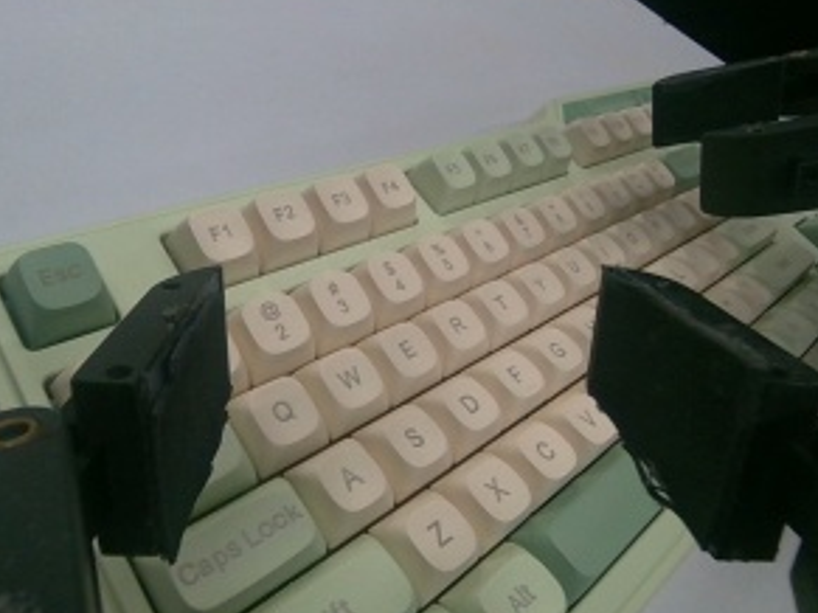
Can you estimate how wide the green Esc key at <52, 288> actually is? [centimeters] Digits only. 1.9
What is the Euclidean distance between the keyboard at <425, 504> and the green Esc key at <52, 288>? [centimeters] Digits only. 8.8
